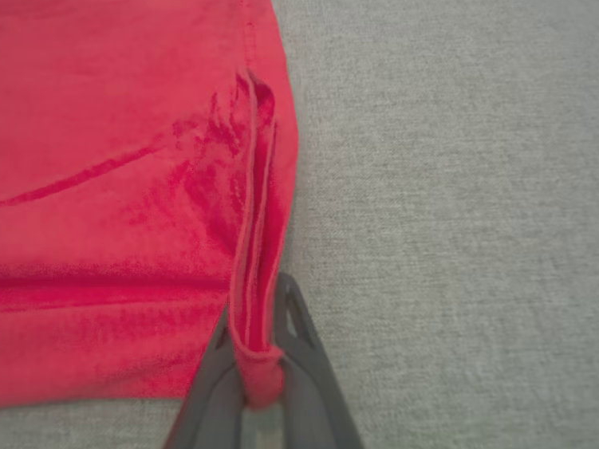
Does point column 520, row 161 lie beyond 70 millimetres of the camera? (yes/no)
yes
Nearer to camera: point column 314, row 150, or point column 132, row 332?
point column 132, row 332
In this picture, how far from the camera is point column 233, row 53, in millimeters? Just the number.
171
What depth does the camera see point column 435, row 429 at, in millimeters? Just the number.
97
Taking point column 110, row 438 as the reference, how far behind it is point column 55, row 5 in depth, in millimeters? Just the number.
97
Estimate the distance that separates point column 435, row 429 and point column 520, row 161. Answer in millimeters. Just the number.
98
